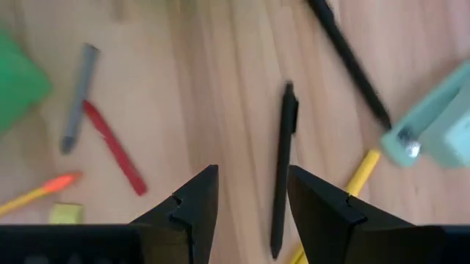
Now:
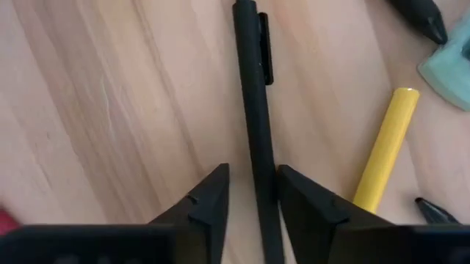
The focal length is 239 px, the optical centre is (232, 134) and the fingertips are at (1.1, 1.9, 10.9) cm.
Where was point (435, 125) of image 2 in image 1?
[384, 174]
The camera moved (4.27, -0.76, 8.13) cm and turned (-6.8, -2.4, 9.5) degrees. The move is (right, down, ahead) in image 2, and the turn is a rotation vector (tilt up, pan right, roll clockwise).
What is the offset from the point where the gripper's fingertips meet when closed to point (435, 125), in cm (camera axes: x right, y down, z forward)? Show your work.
Match in image 1: (384, 174)
Lens distortion: small
Without the rotation = (384, 174) rotated by (6.8, 2.4, -9.5) degrees = (400, 119)
Parallax in x = 400 − 435 = -35 px
Pixels from centre = 400 − 232 = 168 px
Depth = (focal length × move right − pixels from centre × move ahead) / parallax = (239 × 4.27 − 168 × 8.13) / (-35) = (1020.53 − 1365.84) / (-35) = -345.31 / (-35) = 9.9 cm
Right of the camera = (x − centre x) × depth / focal length = (435 − 232) × 9.9 / 239 = 8.4 cm
Down from the camera = (y − centre y) × depth / focal length = (125 − 134) × 9.9 / 239 = -0.4 cm
From the fingertips = (right, down, depth) − fingertips = (8.4, -0.4, 9.9) − (1.1, 1.9, 10.9) = (7.3, -2.3, -1.0) cm
Would the fingertips close on that exact spot? no
